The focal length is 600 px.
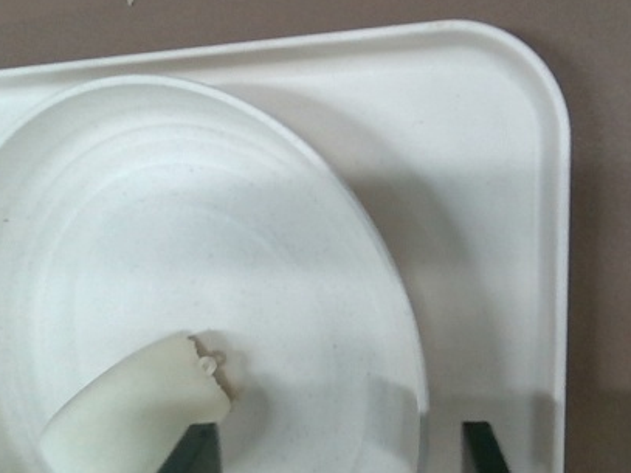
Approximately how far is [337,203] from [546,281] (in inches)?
2.51

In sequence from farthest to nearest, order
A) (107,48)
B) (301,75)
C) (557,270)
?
1. (107,48)
2. (301,75)
3. (557,270)

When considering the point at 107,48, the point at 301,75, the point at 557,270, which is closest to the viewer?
the point at 557,270

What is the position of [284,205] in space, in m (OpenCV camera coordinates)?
(-0.009, -0.010, 0.188)

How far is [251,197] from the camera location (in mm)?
193

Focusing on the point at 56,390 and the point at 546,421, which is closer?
the point at 546,421

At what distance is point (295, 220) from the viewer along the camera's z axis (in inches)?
7.38

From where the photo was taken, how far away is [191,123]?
19.2cm

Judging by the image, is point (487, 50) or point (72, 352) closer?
point (487, 50)

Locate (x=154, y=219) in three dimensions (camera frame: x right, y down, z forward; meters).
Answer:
(-0.055, -0.006, 0.212)

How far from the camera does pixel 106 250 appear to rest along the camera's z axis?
223 millimetres

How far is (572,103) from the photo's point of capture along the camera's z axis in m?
0.159

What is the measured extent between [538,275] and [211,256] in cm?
10.5

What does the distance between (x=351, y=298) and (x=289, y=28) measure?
89mm

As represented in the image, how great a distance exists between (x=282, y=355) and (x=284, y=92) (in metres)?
0.085

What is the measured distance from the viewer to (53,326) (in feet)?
0.777

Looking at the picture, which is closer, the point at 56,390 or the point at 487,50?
the point at 487,50

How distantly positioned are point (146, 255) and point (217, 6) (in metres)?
0.089

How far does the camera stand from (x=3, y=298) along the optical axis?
23.6 cm

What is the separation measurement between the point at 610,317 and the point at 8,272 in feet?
0.682

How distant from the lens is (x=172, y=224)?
0.685 ft

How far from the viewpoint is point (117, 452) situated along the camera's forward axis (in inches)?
7.74

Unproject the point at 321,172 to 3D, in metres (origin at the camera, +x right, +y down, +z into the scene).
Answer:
(0.002, -0.019, 0.178)
